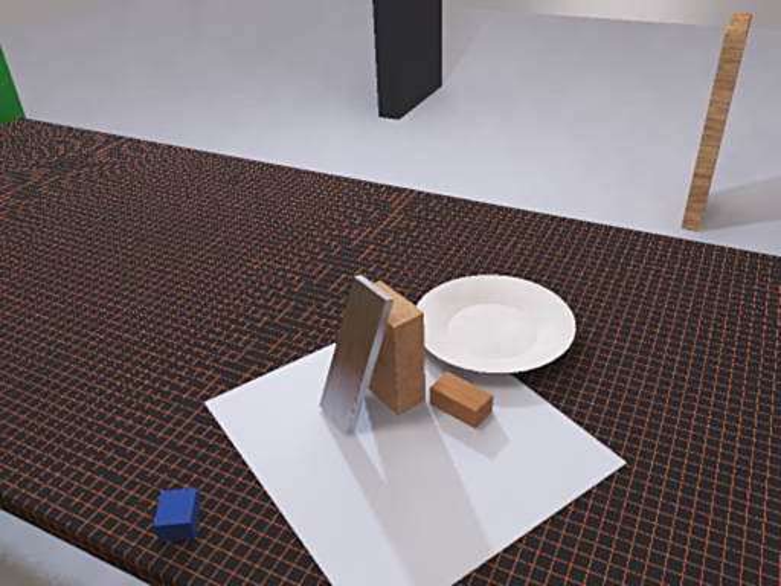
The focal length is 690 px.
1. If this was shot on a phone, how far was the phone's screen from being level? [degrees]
55°
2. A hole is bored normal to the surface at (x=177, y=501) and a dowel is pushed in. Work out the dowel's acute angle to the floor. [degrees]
90°
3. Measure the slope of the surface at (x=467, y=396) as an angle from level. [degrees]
1°
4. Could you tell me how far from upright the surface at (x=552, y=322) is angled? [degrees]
68°
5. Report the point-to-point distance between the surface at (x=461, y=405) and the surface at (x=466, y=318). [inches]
6.1 inches
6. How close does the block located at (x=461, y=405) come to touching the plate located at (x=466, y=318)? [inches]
0.6 inches
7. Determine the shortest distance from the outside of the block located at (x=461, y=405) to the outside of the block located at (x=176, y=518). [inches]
8.8 inches
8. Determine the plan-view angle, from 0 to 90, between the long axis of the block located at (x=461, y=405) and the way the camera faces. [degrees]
48°
